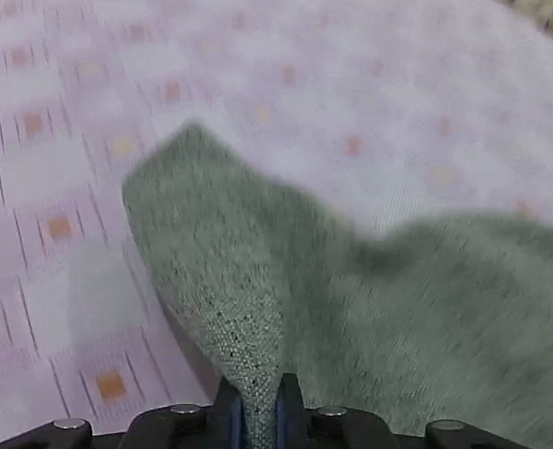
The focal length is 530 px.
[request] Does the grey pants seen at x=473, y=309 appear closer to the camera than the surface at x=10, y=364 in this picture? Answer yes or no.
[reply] No.
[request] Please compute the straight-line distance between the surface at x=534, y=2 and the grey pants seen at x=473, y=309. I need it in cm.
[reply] Looks like 59 cm.
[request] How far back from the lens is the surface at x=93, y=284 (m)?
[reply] 0.20 m or so.
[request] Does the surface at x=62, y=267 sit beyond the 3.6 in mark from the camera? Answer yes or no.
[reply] Yes.
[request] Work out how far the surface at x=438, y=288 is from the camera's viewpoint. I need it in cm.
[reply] It's roughly 20 cm from the lens.
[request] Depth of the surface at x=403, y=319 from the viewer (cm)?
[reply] Somewhere near 19 cm.
